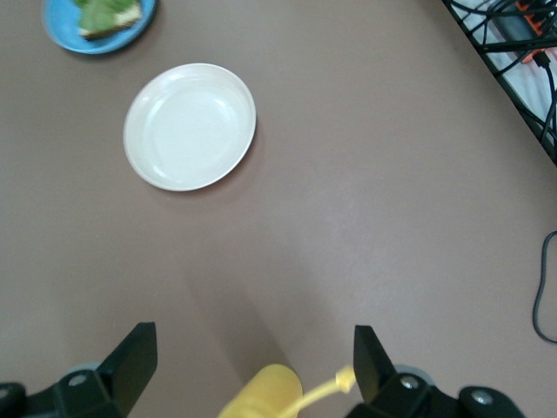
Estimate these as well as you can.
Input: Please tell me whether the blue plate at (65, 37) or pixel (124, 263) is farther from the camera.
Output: Between the blue plate at (65, 37) and pixel (124, 263), the object deeper in the scene is the blue plate at (65, 37).
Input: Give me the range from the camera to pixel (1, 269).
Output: Measured from the camera, pixel (1, 269) is 50.7 centimeters away.
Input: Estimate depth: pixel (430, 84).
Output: Pixel (430, 84) lies at roughly 46.8 centimeters from the camera.
